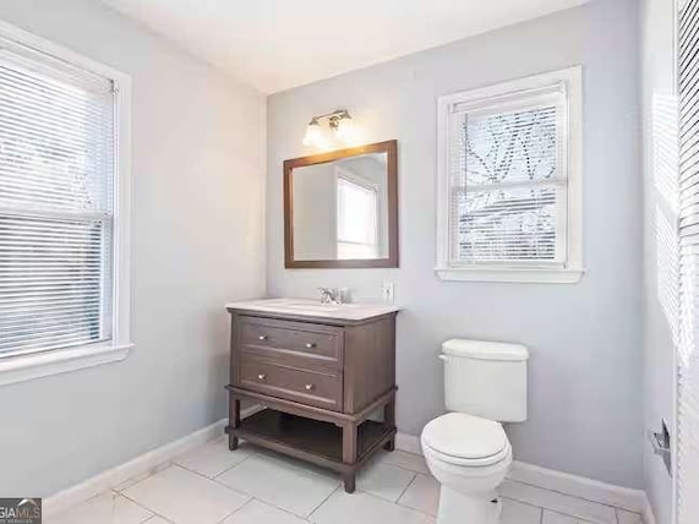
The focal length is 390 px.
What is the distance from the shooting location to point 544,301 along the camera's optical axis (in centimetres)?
204

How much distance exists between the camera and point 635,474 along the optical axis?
6.00 feet

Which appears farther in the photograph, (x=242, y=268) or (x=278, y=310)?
(x=242, y=268)

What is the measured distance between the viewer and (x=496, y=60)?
218 cm

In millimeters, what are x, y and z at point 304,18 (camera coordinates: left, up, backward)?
(245, 1323, -2133)

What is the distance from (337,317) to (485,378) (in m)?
0.81

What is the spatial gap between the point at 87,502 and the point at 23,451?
402 millimetres

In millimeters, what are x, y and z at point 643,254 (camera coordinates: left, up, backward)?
(-1364, 37, -1795)

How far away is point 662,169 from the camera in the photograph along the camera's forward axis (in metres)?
1.44

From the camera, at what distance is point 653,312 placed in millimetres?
1606

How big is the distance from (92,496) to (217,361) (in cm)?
95

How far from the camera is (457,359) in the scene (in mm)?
2056

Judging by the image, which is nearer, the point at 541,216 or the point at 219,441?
the point at 541,216

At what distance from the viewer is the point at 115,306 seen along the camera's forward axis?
83.0 inches

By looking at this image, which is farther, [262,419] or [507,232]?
[262,419]

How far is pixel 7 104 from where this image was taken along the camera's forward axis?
5.68ft

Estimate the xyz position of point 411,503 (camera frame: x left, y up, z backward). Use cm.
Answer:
(-31, -118, -191)

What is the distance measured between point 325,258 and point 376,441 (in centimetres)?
122

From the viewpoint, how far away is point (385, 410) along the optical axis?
247cm

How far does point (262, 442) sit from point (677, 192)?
2.30 metres

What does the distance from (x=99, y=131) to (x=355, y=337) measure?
1.71 metres
